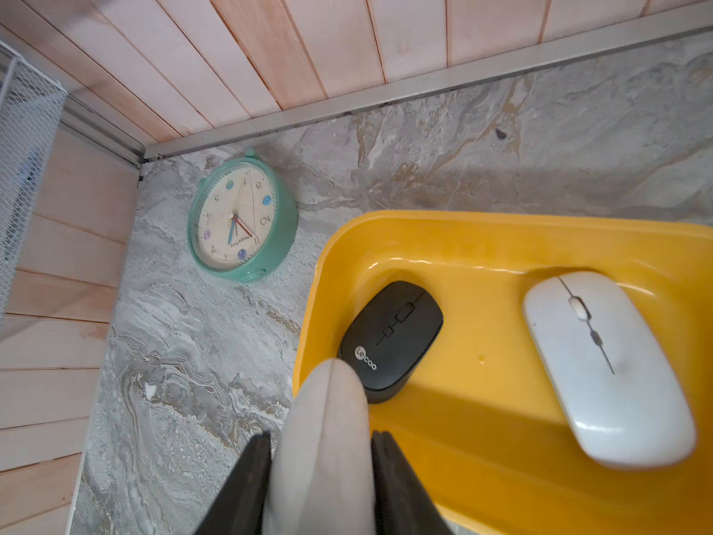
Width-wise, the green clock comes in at 120 mm.
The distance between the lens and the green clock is 311 mm.
